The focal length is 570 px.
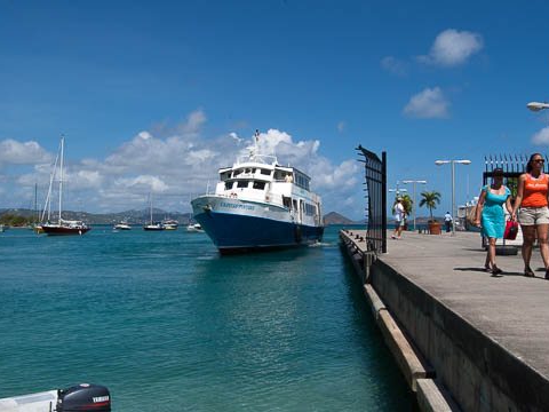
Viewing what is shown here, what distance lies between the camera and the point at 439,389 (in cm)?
566

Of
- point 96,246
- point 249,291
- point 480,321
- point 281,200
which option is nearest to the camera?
point 480,321

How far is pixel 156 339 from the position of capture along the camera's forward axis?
40.6 feet

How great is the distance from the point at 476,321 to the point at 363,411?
2.96 metres

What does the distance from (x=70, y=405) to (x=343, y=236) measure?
44692mm

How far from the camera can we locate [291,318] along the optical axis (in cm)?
1442

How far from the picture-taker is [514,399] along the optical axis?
354 centimetres

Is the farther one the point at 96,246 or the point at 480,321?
the point at 96,246

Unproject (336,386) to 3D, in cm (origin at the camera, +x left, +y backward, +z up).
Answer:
(-92, -838, -265)

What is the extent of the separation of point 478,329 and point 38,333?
1186cm

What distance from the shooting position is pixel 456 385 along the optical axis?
5141mm

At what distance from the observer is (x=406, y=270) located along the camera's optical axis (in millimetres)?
10312

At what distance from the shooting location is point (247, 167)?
42.0m

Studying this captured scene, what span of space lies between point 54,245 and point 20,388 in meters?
65.6

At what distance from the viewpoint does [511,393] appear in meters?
3.58

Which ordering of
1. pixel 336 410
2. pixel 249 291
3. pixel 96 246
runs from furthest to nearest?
pixel 96 246 > pixel 249 291 > pixel 336 410

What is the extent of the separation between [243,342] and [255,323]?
2.22 m

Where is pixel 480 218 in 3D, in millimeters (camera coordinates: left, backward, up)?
(-3402, -9327, -198)

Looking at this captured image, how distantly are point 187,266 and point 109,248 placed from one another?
2873 cm

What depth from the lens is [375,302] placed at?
11.6 m

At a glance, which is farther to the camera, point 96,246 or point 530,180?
point 96,246

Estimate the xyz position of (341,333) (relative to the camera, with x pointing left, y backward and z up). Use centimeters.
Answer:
(-145, -1235, -277)

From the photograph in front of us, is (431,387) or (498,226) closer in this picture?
(431,387)
